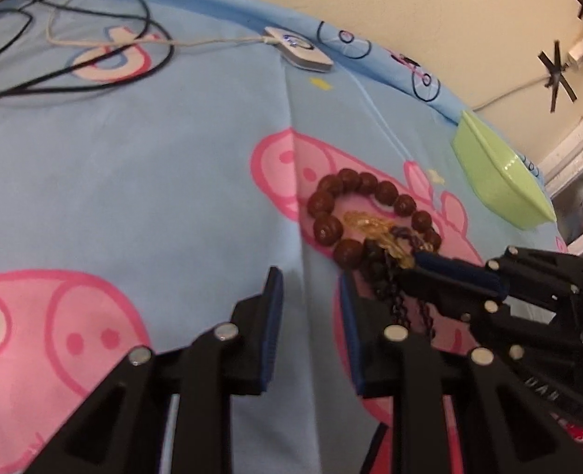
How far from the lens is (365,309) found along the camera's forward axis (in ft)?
0.306

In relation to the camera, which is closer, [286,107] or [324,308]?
[324,308]

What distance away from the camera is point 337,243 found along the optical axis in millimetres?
157

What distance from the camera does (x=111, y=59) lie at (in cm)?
16.6

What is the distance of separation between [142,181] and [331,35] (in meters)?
0.322

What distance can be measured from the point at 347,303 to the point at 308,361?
39mm

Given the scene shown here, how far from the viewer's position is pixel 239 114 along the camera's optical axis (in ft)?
0.622

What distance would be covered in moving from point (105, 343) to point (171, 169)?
0.307 ft

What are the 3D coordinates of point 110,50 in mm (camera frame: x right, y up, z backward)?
(-159, 153, -170)

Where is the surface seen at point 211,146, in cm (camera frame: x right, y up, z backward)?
(-4.8, 5.3, -16.2)

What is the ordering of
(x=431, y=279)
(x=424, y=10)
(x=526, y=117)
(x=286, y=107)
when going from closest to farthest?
1. (x=431, y=279)
2. (x=286, y=107)
3. (x=424, y=10)
4. (x=526, y=117)

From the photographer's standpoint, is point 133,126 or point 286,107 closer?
point 133,126

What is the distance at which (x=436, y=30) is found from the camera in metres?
0.324

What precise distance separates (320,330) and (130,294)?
0.086 m

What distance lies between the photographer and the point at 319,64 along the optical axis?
287 millimetres

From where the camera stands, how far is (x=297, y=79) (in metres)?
0.259

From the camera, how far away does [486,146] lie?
273mm

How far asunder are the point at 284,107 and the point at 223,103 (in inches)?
2.06

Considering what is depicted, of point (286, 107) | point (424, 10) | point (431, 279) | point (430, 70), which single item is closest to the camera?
point (431, 279)

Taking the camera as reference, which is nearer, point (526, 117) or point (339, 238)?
point (339, 238)

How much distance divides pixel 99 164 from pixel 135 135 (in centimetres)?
3.0

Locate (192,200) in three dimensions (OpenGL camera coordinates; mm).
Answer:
(-50, 18, -138)

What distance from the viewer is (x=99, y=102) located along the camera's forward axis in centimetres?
14.1
